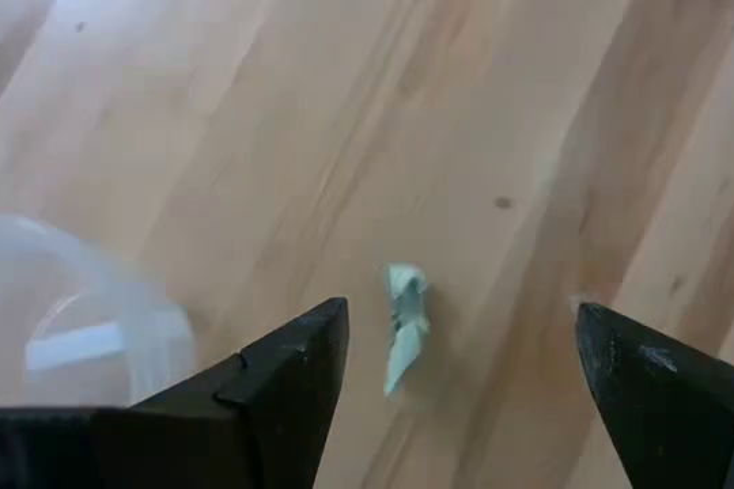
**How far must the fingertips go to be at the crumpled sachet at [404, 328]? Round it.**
7 centimeters

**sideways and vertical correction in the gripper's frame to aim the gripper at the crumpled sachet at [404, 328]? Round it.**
2 centimeters left, then 3 centimeters down

